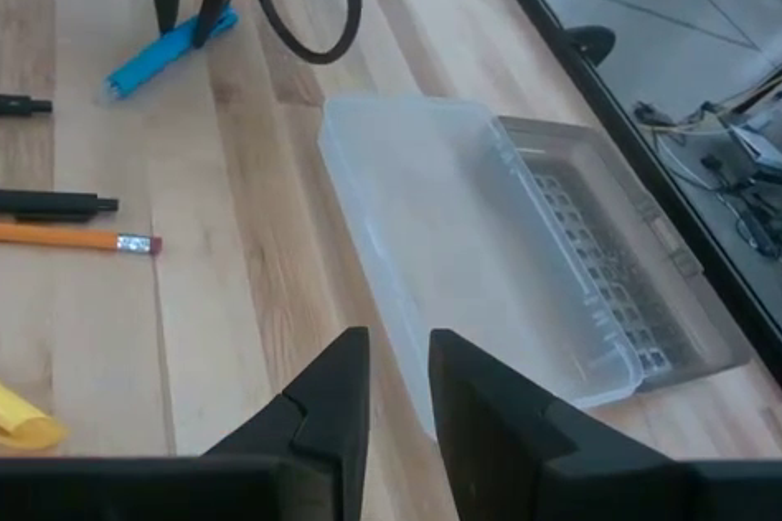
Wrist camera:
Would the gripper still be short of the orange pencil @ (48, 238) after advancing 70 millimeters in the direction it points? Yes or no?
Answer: Yes.
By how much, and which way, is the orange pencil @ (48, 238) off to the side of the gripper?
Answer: 0.143 meters to the left to line up with the orange pencil @ (48, 238).
